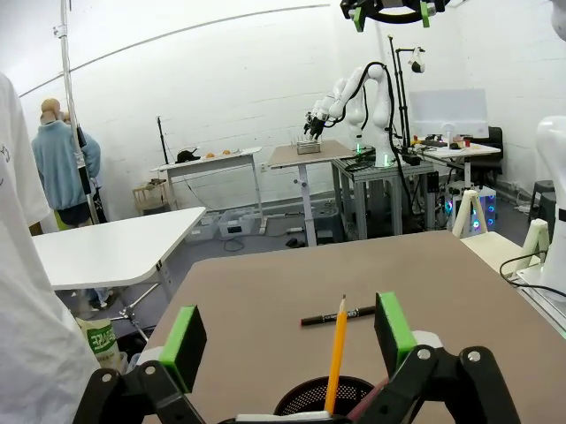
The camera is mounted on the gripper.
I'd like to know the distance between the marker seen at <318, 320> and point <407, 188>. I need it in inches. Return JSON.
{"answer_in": 77.8}
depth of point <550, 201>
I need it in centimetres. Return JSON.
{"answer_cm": 194.4}
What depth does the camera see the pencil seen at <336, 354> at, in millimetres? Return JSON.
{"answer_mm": 232}
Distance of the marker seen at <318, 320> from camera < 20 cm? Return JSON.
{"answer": false}
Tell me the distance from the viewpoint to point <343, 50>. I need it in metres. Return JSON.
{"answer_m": 3.770}
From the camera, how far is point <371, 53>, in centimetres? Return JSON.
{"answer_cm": 377.4}
